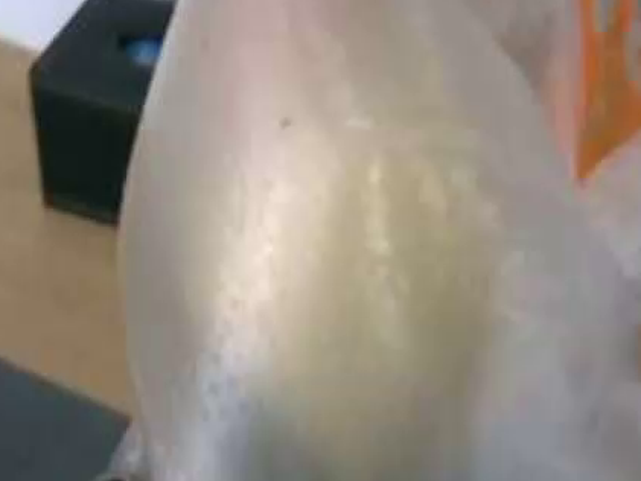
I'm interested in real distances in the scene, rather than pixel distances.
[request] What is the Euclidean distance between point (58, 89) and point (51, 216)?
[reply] 9.5 centimeters
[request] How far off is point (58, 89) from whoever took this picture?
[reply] 52.7 centimeters
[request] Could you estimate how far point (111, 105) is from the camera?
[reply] 52.7 centimeters
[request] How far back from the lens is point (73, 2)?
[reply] 65.3 centimeters
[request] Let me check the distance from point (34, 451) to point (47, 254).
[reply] 14.4 centimeters
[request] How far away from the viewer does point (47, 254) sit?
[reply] 56.5 centimeters
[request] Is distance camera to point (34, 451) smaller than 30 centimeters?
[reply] No
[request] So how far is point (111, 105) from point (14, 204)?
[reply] 12.9 centimeters
